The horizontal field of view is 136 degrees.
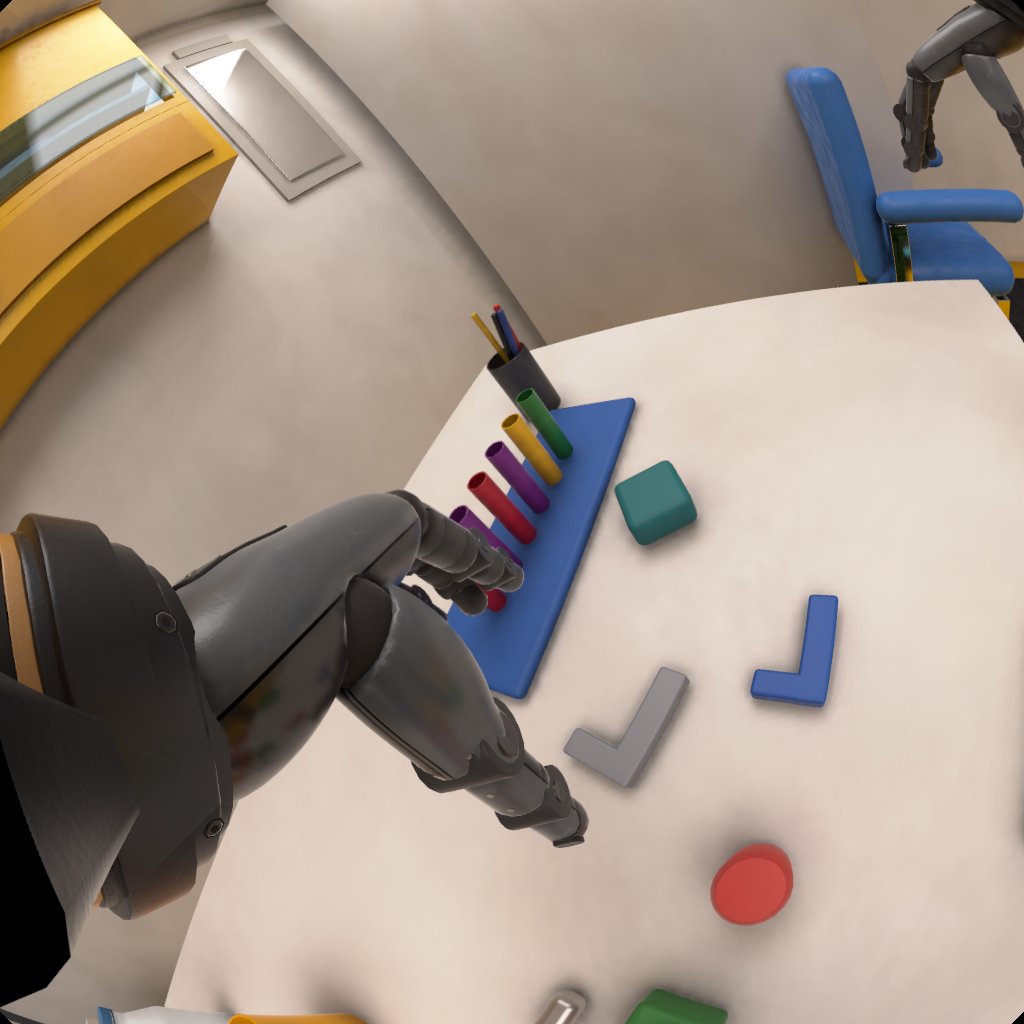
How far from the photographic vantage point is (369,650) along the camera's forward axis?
0.079m

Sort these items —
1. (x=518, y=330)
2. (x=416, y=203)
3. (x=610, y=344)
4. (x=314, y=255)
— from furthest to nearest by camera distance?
(x=518, y=330) → (x=416, y=203) → (x=314, y=255) → (x=610, y=344)

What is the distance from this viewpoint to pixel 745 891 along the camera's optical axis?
0.129m

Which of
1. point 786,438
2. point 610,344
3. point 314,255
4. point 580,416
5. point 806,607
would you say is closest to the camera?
point 806,607

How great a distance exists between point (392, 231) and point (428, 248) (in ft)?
0.645

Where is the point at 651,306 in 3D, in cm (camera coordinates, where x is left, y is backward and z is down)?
(-58.6, -160.6, -86.3)

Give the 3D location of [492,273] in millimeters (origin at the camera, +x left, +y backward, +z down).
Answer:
(98, -1950, -1204)

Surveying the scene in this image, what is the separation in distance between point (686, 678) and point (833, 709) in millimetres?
106

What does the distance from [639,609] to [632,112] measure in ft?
5.085

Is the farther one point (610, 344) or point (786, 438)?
point (610, 344)

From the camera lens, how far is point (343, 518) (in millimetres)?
97

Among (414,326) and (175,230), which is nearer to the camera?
(175,230)

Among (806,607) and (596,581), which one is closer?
(806,607)

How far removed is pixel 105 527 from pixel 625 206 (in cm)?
198.0

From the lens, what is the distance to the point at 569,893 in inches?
8.34

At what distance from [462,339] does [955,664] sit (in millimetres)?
1934

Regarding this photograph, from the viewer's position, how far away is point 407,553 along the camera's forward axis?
0.368 feet

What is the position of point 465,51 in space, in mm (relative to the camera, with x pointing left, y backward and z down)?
(163, -885, -1618)

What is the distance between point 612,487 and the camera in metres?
0.434

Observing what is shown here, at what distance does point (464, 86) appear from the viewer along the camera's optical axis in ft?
3.342

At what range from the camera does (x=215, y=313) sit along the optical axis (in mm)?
1023

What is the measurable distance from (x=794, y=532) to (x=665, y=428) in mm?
195

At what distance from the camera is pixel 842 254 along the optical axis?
1.010m
